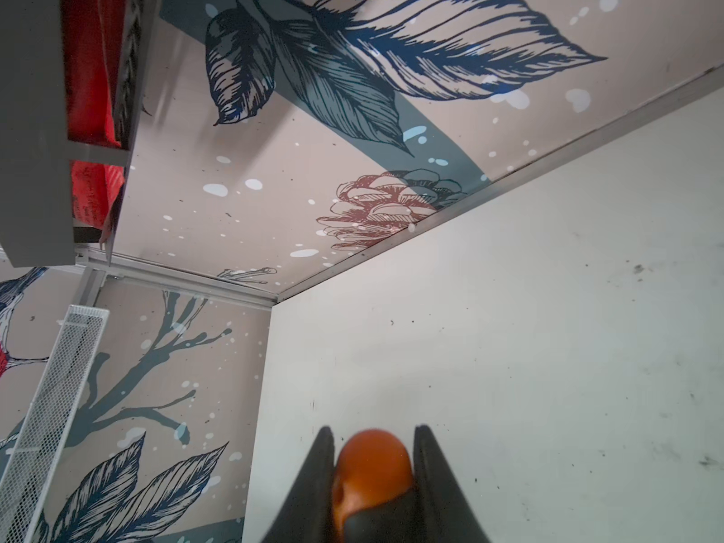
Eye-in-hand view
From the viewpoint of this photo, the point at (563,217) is 288 mm away.
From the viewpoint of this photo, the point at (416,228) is 468 mm away.
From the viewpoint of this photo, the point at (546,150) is 333 mm away.
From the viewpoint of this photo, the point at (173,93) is 316 mm away.
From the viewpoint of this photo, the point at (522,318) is 297 mm away.
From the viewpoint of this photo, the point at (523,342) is 291 mm away.
